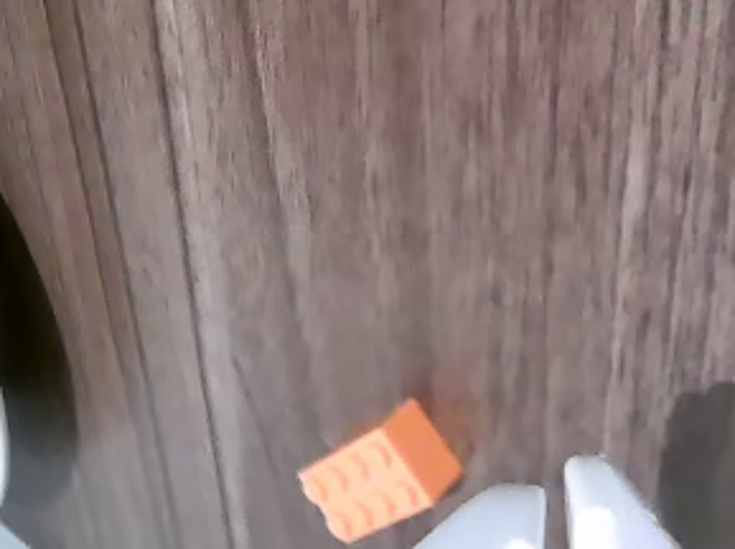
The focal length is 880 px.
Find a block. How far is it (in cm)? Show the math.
Location: (380, 468)
Edges: (355, 437), (409, 517)
Size in pixels = √((409 − 355)² + (517 − 437)²) = 97 px
Physical size ≈ 1.9 cm
Depth = focal length × physical size ÷ size in pixels = 880 × 1.9 ÷ 97 = 17.2 cm
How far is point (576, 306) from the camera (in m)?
0.145
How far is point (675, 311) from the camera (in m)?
0.134
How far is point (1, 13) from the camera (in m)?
0.231
